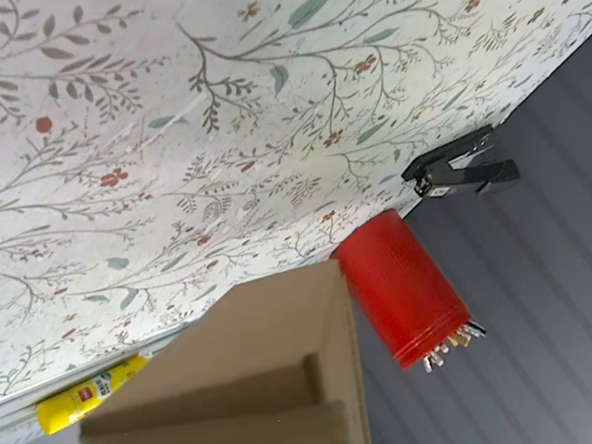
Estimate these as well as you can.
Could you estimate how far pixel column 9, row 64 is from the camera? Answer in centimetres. 19
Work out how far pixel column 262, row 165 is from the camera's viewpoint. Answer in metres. 0.38
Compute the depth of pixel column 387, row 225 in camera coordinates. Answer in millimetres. 698
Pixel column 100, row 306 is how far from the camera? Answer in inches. 16
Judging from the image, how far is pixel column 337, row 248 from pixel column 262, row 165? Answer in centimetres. 34
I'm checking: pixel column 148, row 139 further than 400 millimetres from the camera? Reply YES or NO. NO.
